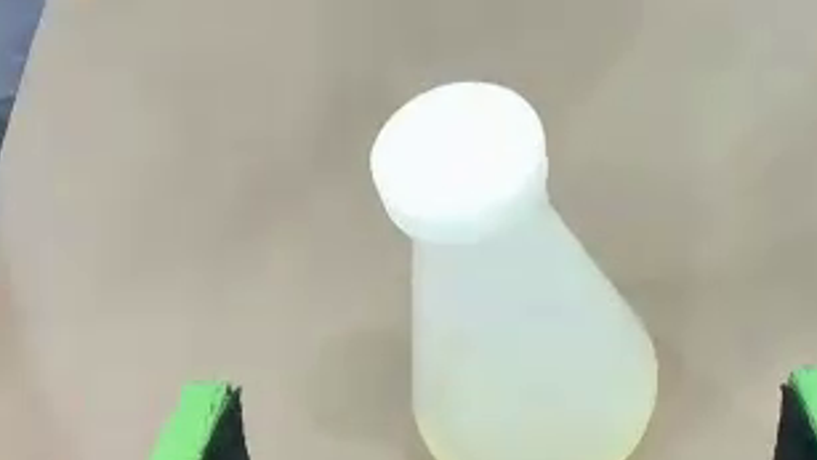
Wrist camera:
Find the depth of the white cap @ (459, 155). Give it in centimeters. Estimated at 27.2 cm.
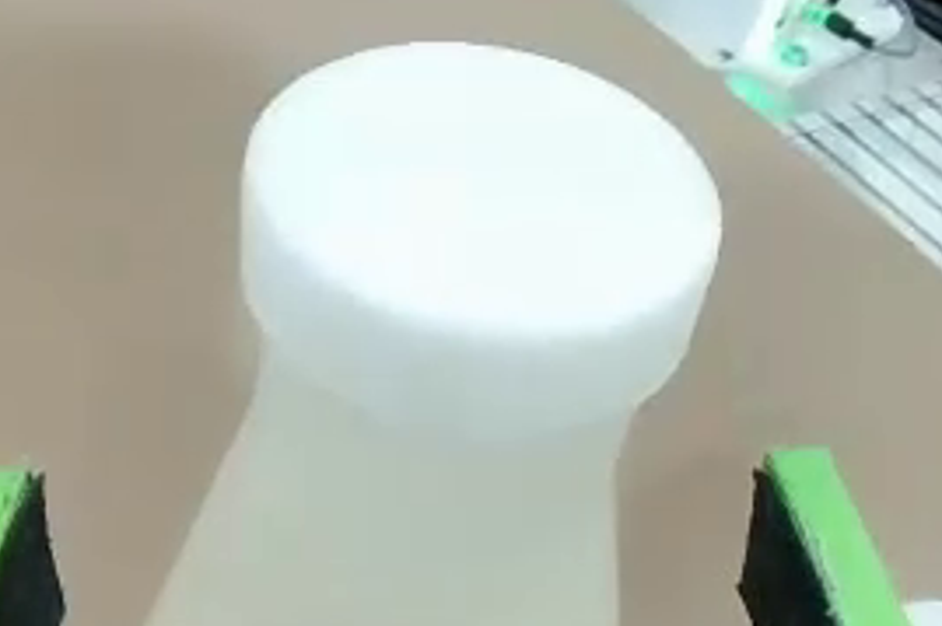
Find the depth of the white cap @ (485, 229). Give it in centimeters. Estimated at 11.9 cm.
